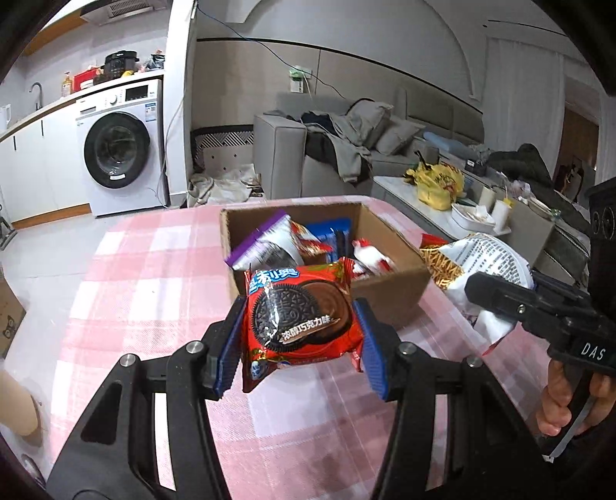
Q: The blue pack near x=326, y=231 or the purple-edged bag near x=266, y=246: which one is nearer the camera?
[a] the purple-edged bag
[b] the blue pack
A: [a]
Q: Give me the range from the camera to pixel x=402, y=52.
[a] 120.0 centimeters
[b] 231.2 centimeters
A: [b]
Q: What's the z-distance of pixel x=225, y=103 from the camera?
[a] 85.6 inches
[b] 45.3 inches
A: [a]
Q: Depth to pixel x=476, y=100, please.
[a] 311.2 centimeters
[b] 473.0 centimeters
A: [a]
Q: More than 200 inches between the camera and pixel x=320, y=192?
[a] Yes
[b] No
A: [b]
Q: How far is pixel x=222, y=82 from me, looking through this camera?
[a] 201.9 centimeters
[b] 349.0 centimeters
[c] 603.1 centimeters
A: [a]
